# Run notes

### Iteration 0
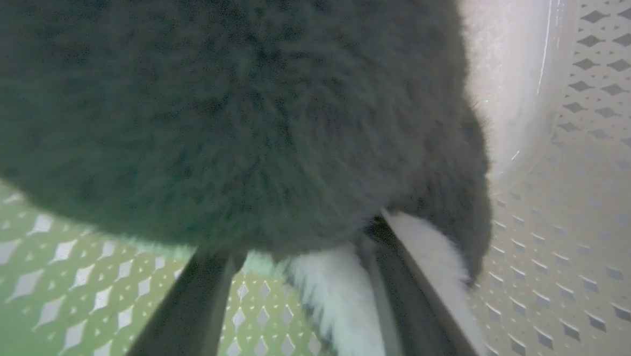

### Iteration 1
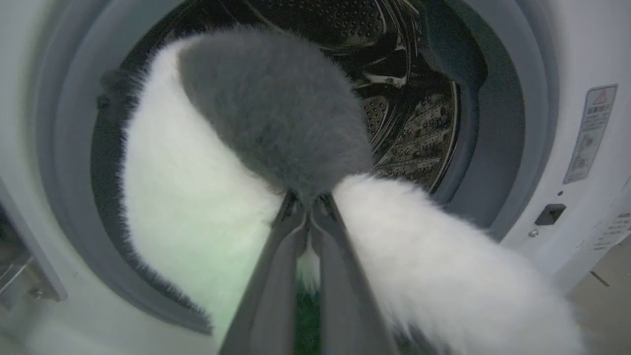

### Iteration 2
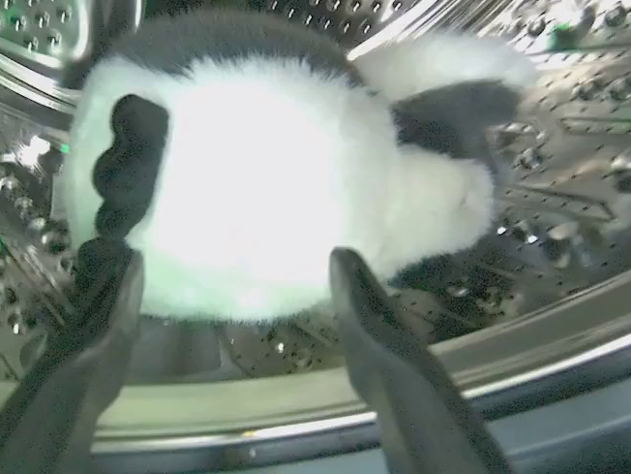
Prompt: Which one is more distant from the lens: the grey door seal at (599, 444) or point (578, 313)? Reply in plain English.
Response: In terms of distance to the camera, between the grey door seal at (599, 444) and point (578, 313) the larger belongs to point (578, 313).

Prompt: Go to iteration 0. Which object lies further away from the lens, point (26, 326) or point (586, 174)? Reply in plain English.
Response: Looking at point (26, 326) and point (586, 174), the one further back is point (586, 174).

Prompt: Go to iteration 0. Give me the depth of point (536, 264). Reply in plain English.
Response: The camera depth at point (536, 264) is 135 mm.

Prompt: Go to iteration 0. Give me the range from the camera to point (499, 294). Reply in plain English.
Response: Point (499, 294) has a depth from the camera of 128 mm.

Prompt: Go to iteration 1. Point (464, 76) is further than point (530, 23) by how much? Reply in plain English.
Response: Compared with point (530, 23), point (464, 76) is farther from the lens by 53 mm.

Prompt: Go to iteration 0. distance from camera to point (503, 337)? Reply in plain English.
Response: Seen from the camera, point (503, 337) lies at a depth of 111 mm.

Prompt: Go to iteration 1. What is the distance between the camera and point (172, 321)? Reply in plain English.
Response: Point (172, 321) has a depth from the camera of 196 mm.

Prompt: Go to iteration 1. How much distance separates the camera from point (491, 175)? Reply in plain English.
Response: The z-distance from the camera to point (491, 175) is 187 mm.

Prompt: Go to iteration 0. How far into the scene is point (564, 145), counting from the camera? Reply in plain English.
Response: Point (564, 145) lies at roughly 153 mm from the camera.

